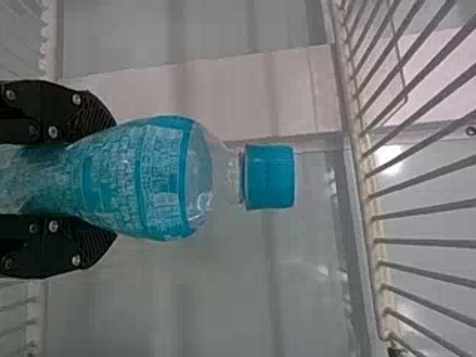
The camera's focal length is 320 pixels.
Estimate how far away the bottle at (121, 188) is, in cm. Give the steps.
Actual span ≈ 4.5 cm
Edges: (121, 125), (121, 232)
Apparent span = 232 - 125 = 107 px
Depth = focal length · actual span / apparent span = 320 · 4.5 / 107 = 13.5 cm
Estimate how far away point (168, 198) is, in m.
0.131
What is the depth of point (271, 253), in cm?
28.6
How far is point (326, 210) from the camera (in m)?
0.285
